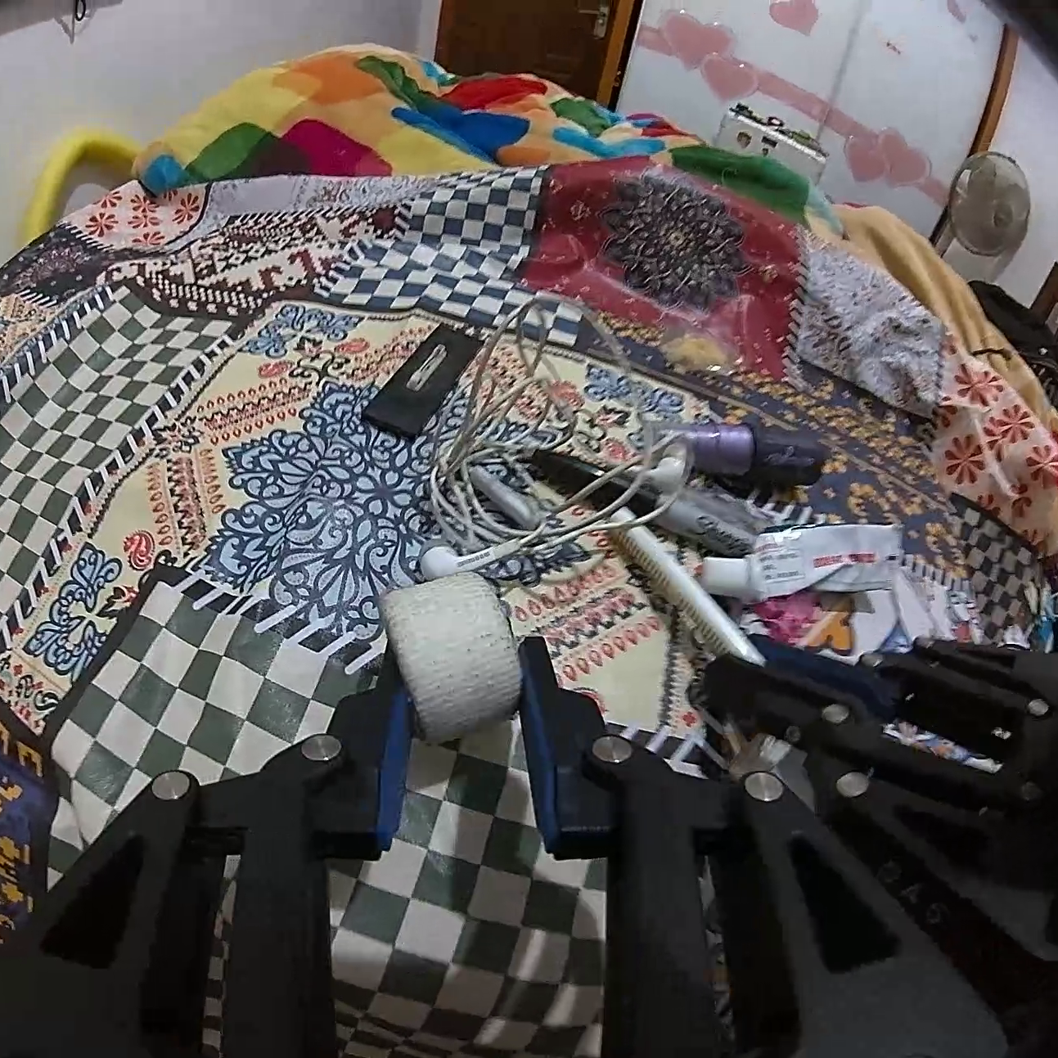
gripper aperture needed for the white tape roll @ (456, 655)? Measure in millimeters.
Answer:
25
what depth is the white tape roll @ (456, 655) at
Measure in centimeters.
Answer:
9.9
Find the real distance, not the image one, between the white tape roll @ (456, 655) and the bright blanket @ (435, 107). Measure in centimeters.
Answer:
67.2
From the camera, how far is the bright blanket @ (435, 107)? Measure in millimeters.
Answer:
471
